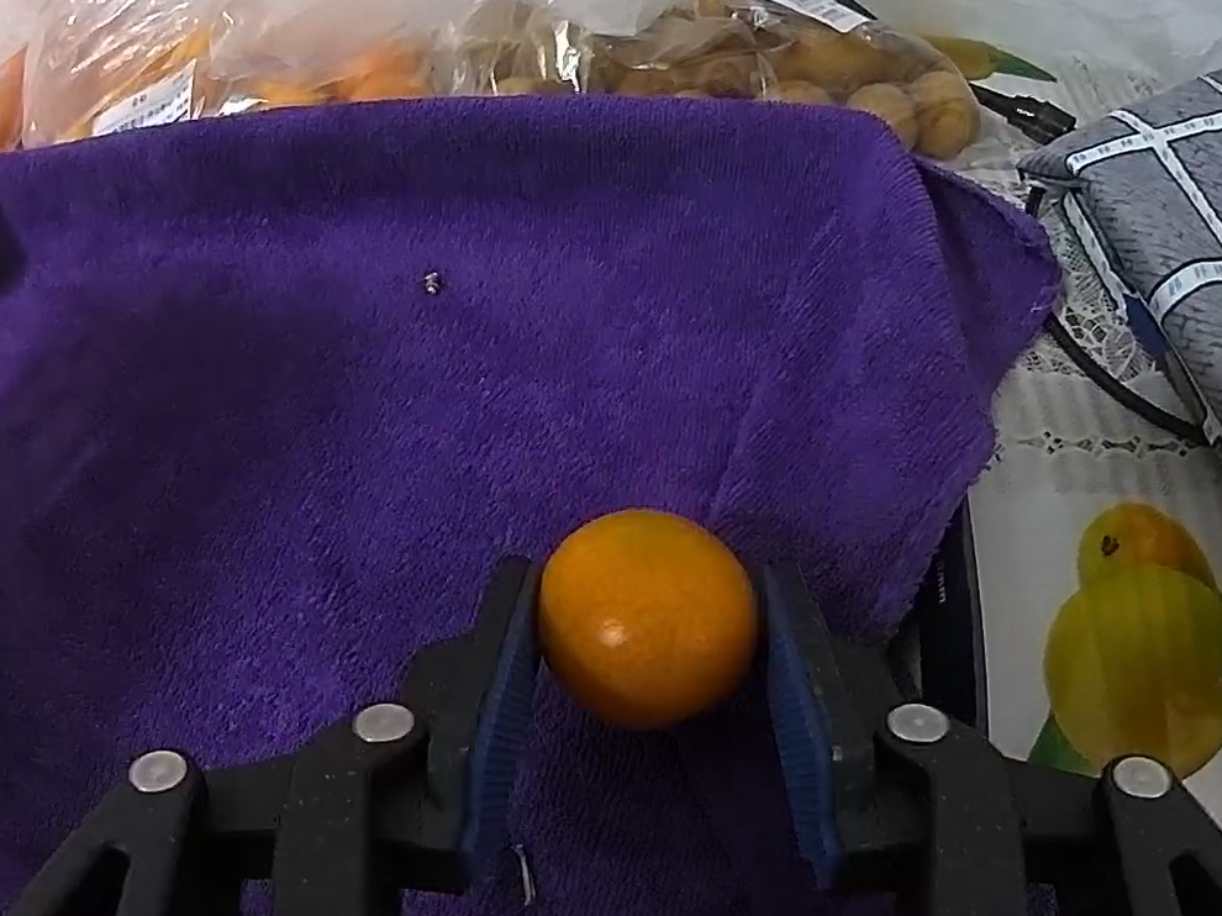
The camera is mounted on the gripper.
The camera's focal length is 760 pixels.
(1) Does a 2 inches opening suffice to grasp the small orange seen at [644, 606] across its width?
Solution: Yes
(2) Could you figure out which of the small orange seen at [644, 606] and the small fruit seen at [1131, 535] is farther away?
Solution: The small fruit
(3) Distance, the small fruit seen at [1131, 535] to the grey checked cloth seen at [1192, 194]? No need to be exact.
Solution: 3 inches
